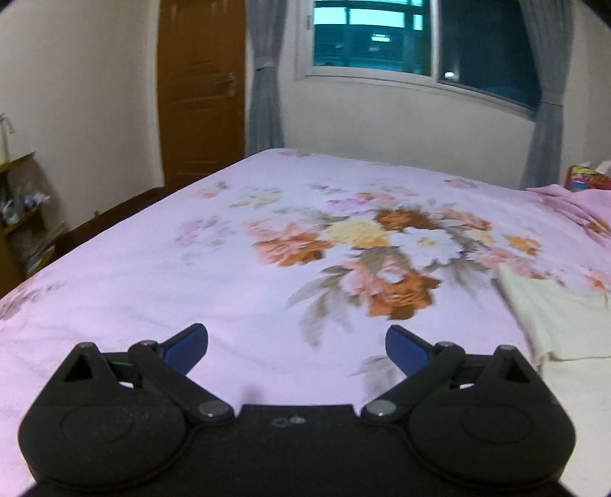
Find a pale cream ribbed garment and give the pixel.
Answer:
(554, 317)

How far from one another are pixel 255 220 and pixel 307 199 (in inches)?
5.87

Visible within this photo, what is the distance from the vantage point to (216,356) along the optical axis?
0.754 ft

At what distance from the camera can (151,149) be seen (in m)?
1.958

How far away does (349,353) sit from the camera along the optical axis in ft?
0.778

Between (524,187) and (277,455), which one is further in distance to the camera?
(524,187)

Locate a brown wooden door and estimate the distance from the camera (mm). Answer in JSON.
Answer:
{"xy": [201, 88], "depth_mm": 1638}

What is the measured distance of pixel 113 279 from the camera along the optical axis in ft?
1.020

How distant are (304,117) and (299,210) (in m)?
1.326

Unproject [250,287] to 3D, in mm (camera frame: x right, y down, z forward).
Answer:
(-54, 33, 317)

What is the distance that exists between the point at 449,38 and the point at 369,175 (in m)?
1.337

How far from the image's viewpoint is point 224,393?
0.199 meters

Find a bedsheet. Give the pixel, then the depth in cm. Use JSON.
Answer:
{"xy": [153, 291], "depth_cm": 30.1}

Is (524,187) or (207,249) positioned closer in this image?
(207,249)

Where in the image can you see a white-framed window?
(401, 42)

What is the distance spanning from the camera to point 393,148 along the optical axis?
1.530 metres

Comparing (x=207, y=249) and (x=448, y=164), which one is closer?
(x=207, y=249)

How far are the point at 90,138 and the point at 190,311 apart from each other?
1.943 meters

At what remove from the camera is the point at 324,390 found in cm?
20.4

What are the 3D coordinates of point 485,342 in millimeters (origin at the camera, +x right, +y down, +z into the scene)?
(191, 86, 235)

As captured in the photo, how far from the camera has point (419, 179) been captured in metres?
0.782
